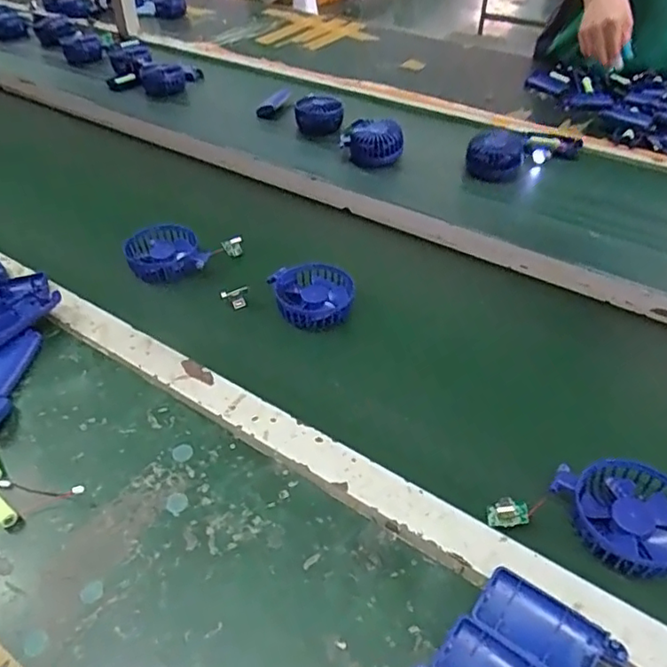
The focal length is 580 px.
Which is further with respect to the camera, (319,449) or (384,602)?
(319,449)

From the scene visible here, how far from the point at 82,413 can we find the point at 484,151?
0.696 metres

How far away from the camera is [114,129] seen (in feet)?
3.517

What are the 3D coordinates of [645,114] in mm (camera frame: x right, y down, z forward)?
(564, -396, 1042)

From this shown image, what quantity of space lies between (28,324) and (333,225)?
40.7 centimetres

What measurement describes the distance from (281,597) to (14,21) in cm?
170.2

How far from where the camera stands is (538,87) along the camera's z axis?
1.177m

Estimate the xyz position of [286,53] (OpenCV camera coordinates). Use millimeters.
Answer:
(-119, -713, 1467)

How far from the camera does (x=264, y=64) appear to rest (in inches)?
50.19

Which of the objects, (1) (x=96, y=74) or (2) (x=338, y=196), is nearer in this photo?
(2) (x=338, y=196)

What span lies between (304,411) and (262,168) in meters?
0.471

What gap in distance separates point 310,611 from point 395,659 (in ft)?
0.218

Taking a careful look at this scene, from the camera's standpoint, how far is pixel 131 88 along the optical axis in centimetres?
119.4

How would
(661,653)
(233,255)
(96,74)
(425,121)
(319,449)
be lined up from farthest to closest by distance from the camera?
(96,74)
(425,121)
(233,255)
(319,449)
(661,653)

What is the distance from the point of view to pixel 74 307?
2.165 ft

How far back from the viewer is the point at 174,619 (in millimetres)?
414

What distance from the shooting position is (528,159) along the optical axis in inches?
35.85

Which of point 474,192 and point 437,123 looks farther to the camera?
point 437,123

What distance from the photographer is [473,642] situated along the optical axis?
39.4cm

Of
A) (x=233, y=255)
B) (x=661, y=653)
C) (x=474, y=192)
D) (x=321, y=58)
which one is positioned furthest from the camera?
(x=321, y=58)

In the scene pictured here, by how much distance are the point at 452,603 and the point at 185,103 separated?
1.084 m

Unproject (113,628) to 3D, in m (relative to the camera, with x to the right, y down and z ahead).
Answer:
(-0.157, 0.211, 0.412)

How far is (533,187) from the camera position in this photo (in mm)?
918
